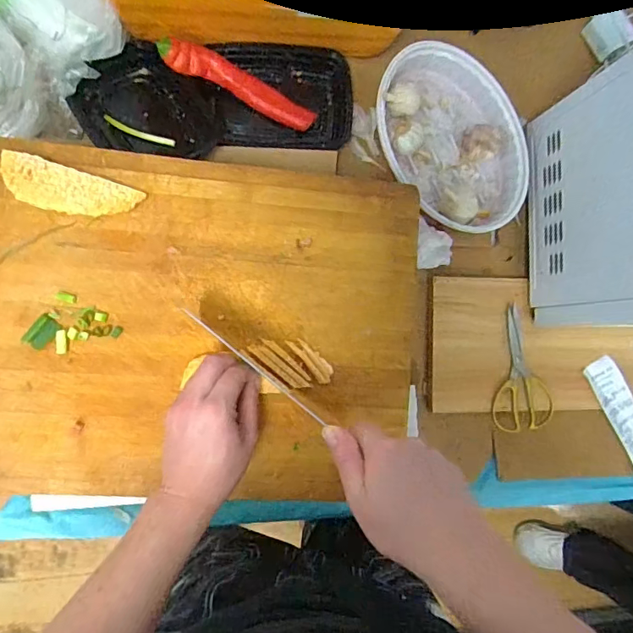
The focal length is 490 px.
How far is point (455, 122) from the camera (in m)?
0.637
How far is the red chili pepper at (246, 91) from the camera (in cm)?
61.9
